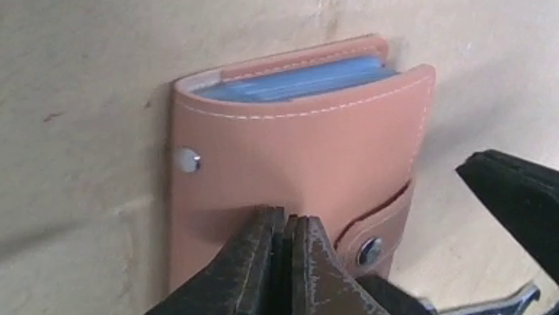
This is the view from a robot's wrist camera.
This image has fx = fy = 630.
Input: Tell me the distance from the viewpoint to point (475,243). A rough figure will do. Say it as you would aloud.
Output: three hundred six millimetres
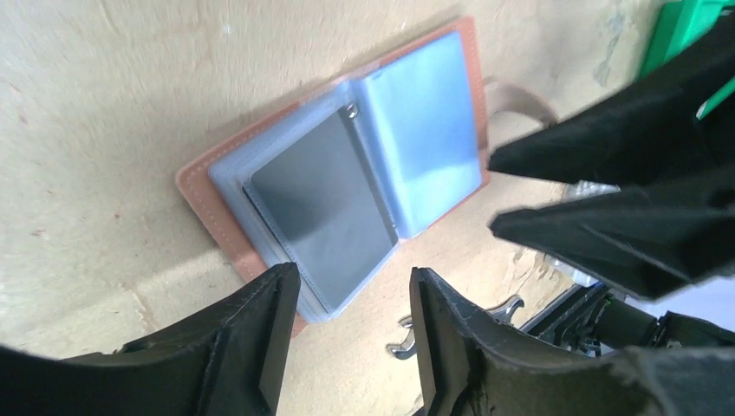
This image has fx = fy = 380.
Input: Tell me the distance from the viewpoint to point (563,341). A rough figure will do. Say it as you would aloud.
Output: four hundred fifty-seven millimetres
